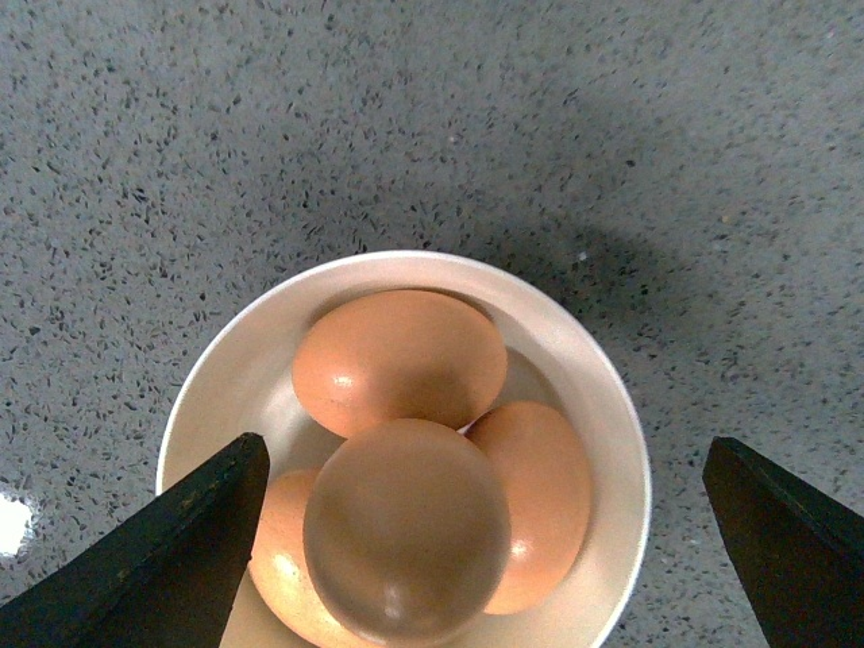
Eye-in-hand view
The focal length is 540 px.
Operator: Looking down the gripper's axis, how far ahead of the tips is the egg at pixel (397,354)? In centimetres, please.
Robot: 3.7cm
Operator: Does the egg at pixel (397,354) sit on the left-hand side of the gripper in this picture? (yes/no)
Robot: yes
